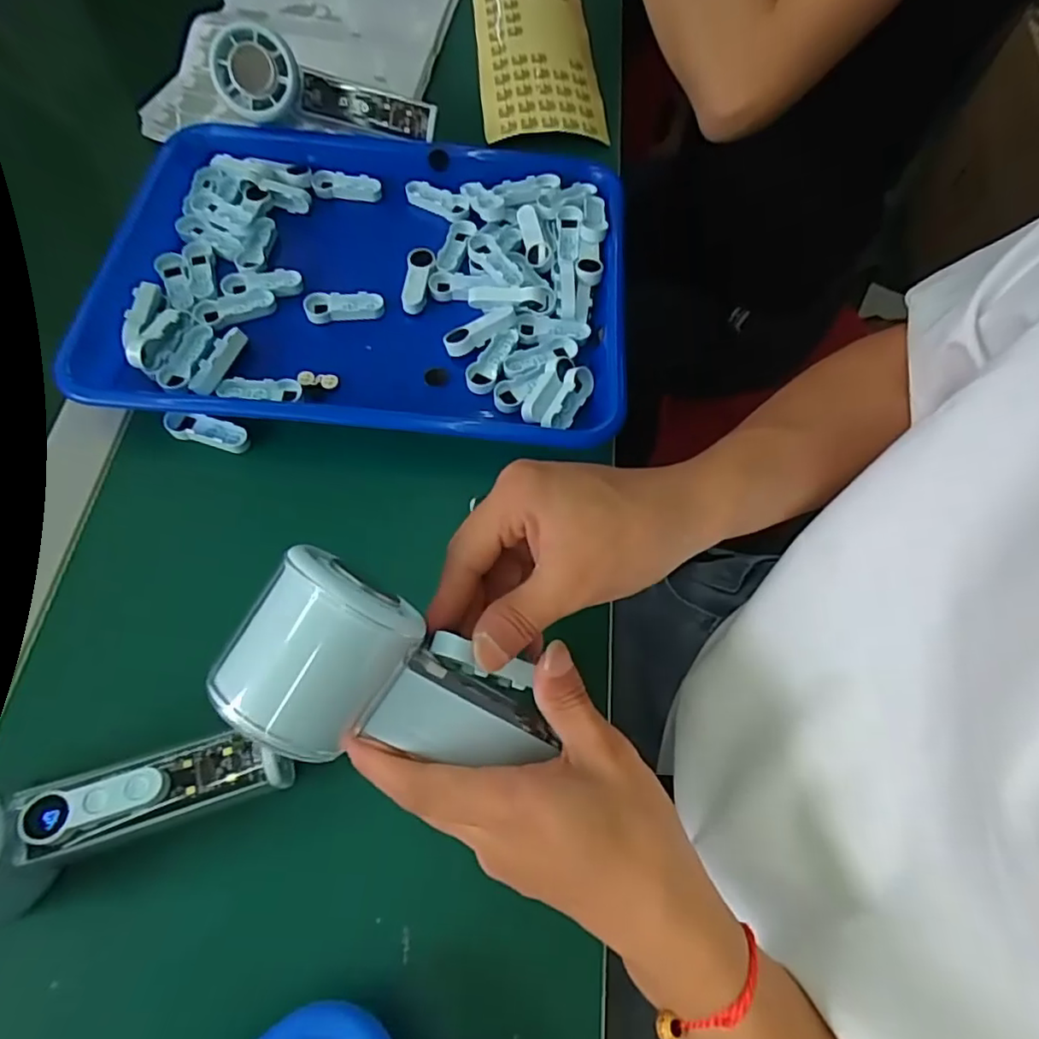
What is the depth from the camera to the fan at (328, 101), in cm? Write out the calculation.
Edges: (212, 38), (429, 141)
Physical span across the view ≈ 17.5 cm
Span in pixels = √((429 − 212)² + (141 − 38)²) = 240 px
Focal length ≈ 610 px
Depth = focal length × physical span / span in pixels = 610 × 17.5 / 240 = 44.5 cm
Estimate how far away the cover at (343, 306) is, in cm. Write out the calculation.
Edges: (303, 308), (384, 307)
Physical span across the view ≈ 5.4 cm
Span in pixels = √((384 − 303)² + (308 − 307)²) = 81 px
Depth = focal length × physical span / span in pixels = 610 × 5.4 / 81 = 40.7 cm
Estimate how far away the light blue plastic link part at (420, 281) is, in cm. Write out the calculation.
Edges: (422, 247), (412, 315)
Physical span across the view ≈ 4.7 cm
Span in pixels = √((422 − 412)² + (315 − 247)²) = 69 px
Depth = focal length × physical span / span in pixels = 610 × 4.7 / 69 = 41.6 cm
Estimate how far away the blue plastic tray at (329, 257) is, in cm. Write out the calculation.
Edges: (60, 350), (627, 400)
Physical span across the view ≈ 37.9 cm
Span in pixels = √((627 − 60)² + (400 − 350)²) = 569 px
Depth = focal length × physical span / span in pixels = 610 × 37.9 / 569 = 40.6 cm
